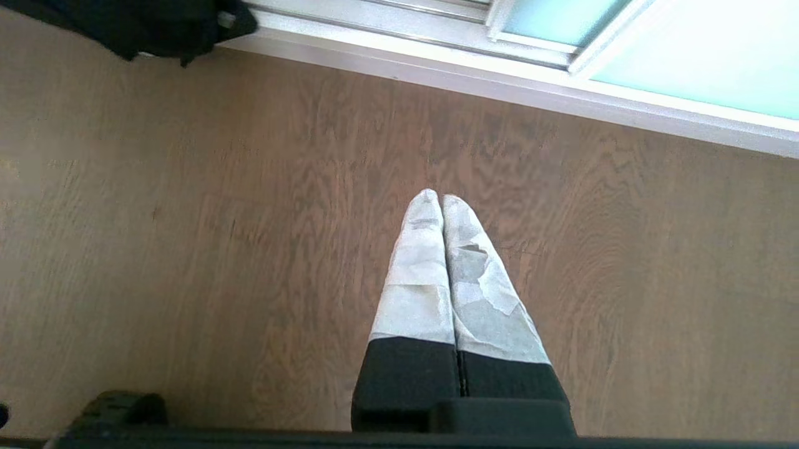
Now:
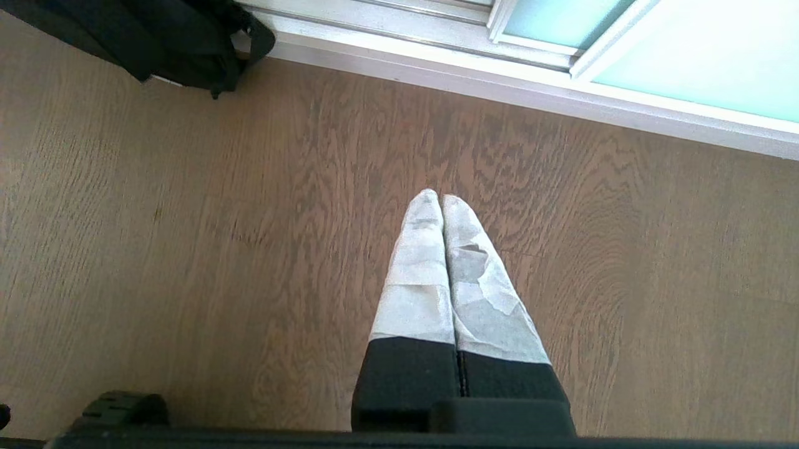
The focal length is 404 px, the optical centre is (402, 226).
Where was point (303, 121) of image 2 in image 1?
[301, 120]
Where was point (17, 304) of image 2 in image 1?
[16, 303]
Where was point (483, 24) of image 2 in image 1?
[481, 22]
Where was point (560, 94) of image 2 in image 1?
[558, 92]
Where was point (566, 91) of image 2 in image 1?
[564, 89]
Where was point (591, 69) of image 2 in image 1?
[589, 67]
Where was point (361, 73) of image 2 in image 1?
[359, 72]
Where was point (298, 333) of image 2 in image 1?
[297, 332]
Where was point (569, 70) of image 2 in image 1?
[568, 68]
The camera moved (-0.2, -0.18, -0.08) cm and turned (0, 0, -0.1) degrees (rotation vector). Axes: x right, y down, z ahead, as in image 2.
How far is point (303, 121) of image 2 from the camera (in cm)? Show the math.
Match in image 1: (301, 120)
Lens distortion: small
Without the rotation = (301, 120) rotated by (0, 0, 0.1) degrees = (301, 120)
Parallax in x = 301 - 303 = -2 px, too small to triangulate
Estimated depth: about 56.1 cm
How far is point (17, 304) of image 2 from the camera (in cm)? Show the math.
Match in image 1: (16, 303)
Lens distortion: small
Without the rotation = (16, 303) rotated by (0, 0, 0.1) degrees = (16, 302)
Parallax in y = 302 - 304 = -2 px, too small to triangulate
Estimated depth: about 53.8 cm
